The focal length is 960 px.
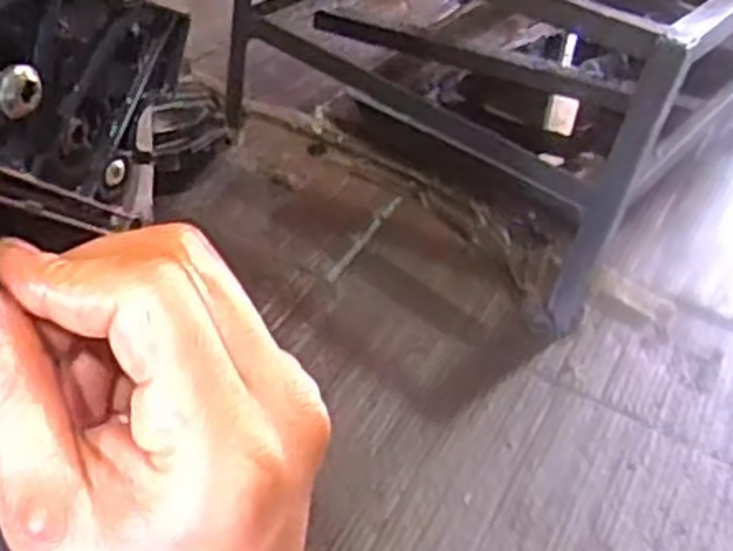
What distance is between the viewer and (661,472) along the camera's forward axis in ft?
2.844

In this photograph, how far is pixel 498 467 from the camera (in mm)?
861

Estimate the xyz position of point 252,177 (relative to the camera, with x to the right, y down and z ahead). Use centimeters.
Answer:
(-13.4, -11.5, 111.5)

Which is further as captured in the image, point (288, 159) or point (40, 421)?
point (288, 159)

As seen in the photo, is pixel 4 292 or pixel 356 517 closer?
pixel 4 292

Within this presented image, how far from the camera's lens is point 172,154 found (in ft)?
3.294

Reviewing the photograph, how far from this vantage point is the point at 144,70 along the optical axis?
0.263m

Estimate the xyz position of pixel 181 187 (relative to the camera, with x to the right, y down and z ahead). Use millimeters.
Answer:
(-211, -100, 1077)

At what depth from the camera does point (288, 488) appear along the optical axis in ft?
0.736

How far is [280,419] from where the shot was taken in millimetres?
226

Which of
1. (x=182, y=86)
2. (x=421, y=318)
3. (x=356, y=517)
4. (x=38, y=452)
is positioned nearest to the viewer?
(x=38, y=452)

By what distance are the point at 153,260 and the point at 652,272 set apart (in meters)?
0.921

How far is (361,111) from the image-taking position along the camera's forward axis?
119.6 centimetres

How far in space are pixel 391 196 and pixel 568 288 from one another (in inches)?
9.49

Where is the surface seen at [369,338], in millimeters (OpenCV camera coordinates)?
(3, 62, 961)

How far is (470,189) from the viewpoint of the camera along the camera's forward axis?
1.112m

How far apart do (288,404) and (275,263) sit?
2.567 ft

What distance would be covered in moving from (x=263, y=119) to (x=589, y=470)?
23.89 inches

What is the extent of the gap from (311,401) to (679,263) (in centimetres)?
93.3

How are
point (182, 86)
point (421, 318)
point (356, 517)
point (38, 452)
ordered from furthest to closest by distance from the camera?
1. point (182, 86)
2. point (421, 318)
3. point (356, 517)
4. point (38, 452)

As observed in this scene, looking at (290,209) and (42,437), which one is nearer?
(42,437)

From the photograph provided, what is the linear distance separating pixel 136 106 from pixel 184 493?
0.367ft

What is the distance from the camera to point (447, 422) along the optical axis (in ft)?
2.929
